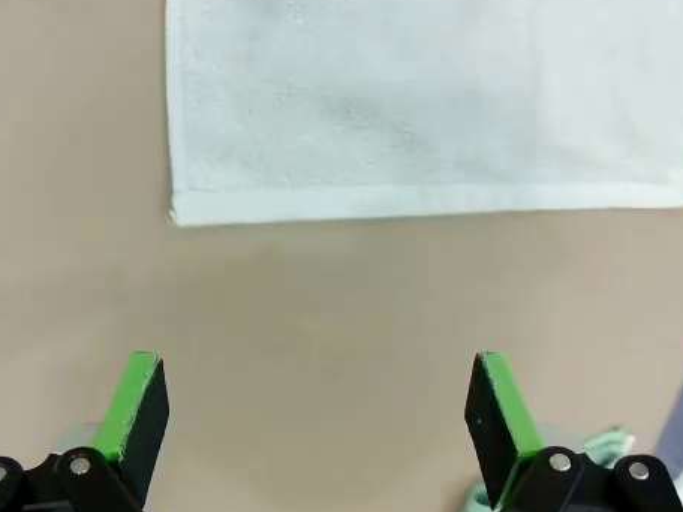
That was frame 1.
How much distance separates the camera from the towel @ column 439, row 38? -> 0.249 m
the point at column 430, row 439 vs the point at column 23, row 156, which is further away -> the point at column 430, row 439
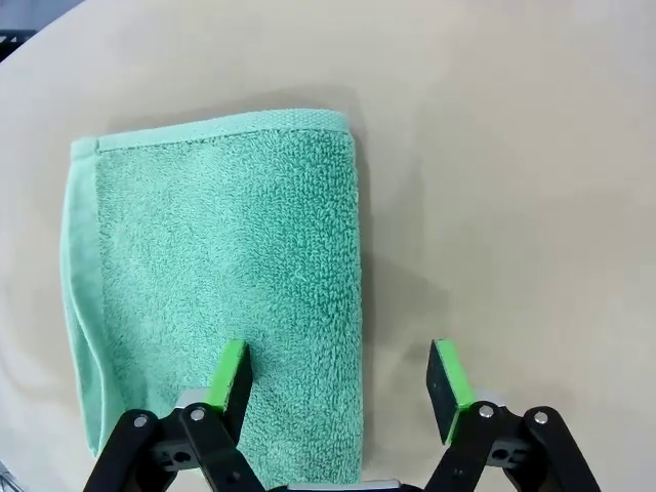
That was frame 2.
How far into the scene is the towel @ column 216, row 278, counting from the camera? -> 0.143 m
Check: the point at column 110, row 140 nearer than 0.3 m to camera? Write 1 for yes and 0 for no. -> 1
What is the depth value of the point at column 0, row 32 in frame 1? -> 0.192 m
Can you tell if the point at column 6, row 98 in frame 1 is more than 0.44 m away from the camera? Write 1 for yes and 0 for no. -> 0
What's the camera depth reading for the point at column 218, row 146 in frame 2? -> 0.133 m
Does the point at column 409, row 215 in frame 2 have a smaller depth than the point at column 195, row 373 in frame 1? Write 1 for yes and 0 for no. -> 1
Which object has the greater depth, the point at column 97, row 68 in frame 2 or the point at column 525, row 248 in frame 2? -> the point at column 97, row 68 in frame 2
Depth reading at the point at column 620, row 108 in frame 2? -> 0.112 m
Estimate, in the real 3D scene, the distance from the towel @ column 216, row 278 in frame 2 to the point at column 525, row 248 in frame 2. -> 0.124 m
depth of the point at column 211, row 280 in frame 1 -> 0.270 m
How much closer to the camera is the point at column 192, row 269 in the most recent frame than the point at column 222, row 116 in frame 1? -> 0.093 m
